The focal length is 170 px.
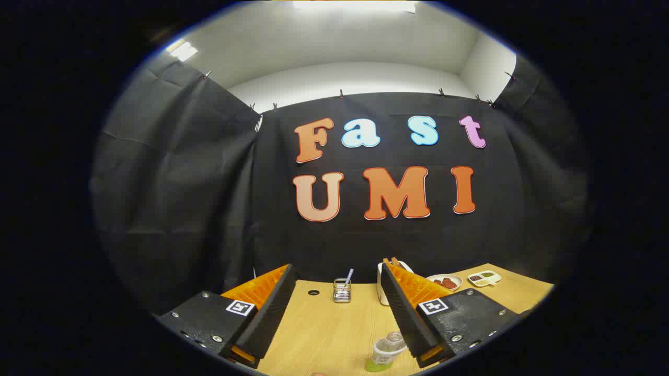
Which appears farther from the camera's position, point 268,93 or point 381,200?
point 268,93

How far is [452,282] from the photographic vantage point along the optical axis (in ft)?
1.87

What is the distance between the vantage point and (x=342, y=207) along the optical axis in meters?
0.94

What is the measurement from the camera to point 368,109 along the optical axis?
1.04m

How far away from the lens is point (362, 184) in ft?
3.08

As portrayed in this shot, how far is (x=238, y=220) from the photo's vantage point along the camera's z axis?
910mm

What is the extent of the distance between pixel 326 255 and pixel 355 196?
410 mm

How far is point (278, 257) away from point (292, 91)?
65.40 inches

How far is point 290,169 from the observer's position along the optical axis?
3.420 feet

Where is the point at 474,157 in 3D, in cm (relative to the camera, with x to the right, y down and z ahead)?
(90.7, -28.2, 84.8)

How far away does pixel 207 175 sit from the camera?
0.77 m

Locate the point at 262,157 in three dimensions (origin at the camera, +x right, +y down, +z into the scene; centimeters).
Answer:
(-54.4, -30.6, 111.0)

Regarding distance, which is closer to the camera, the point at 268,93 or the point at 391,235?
the point at 391,235

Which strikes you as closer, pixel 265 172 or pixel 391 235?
pixel 391 235

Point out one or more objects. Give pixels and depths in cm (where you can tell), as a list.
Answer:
- small white dish [483, 279]
- small glass holder [342, 290]
- wooden table [324, 329]
- white plate [445, 282]: 59.0 cm
- small clear bottle [387, 351]

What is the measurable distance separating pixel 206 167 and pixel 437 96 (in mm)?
1737

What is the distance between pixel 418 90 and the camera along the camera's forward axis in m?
1.11

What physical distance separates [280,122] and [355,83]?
31.18 inches
